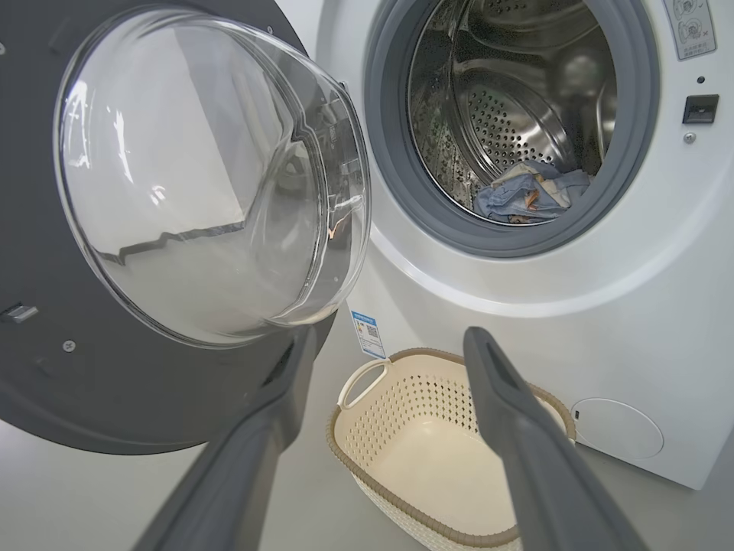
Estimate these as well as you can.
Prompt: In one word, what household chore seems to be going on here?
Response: Laundry

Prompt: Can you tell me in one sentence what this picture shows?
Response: A gripper is positioned in front of an open white front-loading washing machine that has a bluish piece of fabric in its drum, with an empty cream basket on the floor below.

Prompt: What's the distance to the basket near 424,353 from the camera position? [cm]
Response: 56.4

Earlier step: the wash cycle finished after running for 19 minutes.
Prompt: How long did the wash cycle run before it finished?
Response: 19 minutes

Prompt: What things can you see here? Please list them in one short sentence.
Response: I can see an open washing machine with a bluish cloth item inside, a cream basket with a brown rim, and two gray gripper fingers.

